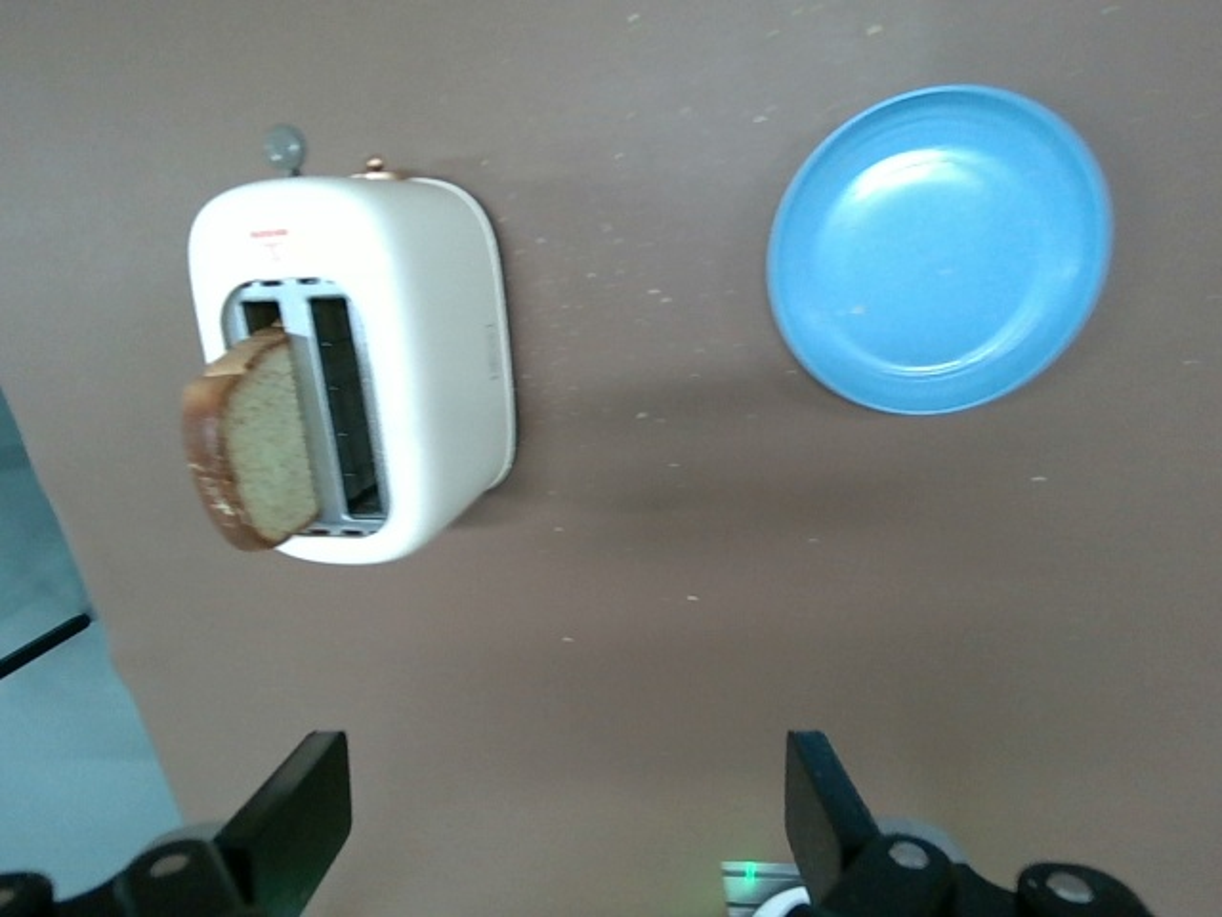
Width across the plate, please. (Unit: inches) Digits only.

8.0

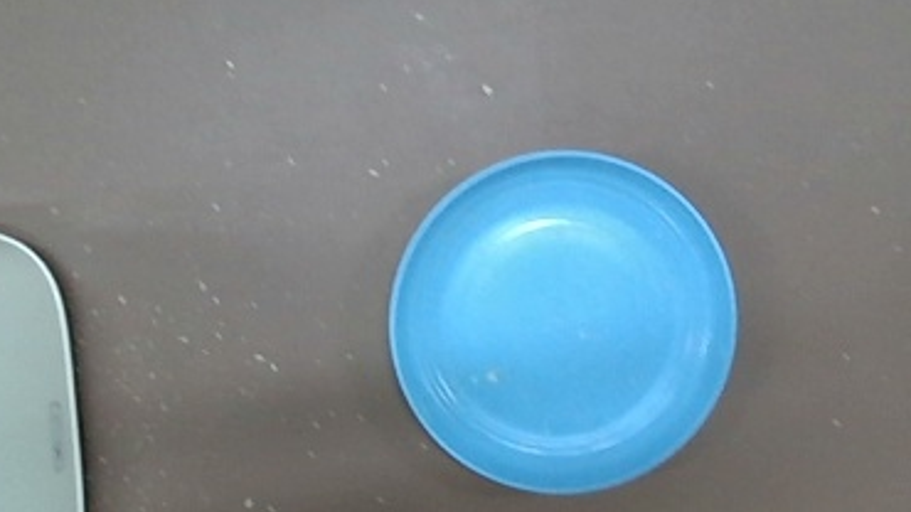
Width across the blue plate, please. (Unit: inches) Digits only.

7.8

